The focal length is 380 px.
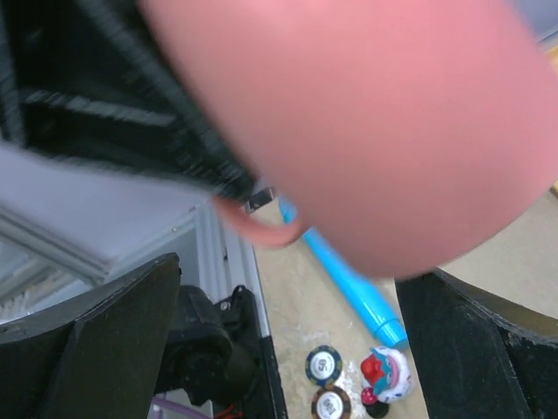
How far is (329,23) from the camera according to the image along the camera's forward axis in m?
0.073

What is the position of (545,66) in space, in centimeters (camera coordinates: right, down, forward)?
(5.8, -3.1, 8.0)

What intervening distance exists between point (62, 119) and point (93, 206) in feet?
1.632

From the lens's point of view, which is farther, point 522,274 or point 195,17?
point 522,274

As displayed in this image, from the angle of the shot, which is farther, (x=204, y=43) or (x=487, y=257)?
(x=487, y=257)

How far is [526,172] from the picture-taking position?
75mm

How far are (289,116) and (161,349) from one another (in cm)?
9.1

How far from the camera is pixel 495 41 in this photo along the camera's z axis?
7.5 centimetres

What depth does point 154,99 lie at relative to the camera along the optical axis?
0.406 feet

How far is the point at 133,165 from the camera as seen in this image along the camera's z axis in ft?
0.454

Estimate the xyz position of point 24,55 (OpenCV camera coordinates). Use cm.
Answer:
(-7.5, -4.5, 11.2)

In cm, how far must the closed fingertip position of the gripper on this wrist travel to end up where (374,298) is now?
24.3

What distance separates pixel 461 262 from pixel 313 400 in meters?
0.199

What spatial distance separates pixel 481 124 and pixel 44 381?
0.095 m

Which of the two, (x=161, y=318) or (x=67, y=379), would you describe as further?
(x=161, y=318)

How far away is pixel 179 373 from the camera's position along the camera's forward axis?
0.312m

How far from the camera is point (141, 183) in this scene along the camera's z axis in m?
0.573

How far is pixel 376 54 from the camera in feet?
0.239

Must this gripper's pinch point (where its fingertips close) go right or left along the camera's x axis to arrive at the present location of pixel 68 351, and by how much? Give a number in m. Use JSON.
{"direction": "left", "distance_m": 0.043}

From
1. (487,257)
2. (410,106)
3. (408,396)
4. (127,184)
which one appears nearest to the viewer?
(410,106)

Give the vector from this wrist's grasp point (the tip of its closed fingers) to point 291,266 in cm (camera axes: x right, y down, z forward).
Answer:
(1.4, 4.3, 32.4)

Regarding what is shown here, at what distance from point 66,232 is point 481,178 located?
65.5cm

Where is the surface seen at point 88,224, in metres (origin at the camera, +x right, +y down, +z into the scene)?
(-0.303, 0.024, 0.606)

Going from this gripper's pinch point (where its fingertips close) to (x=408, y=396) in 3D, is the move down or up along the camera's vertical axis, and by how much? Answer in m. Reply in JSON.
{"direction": "down", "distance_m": 0.137}

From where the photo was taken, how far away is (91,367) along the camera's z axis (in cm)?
8.3

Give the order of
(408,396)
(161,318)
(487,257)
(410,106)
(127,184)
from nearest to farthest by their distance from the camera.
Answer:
(410,106) < (161,318) < (408,396) < (487,257) < (127,184)

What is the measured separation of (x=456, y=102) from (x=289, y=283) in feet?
1.320
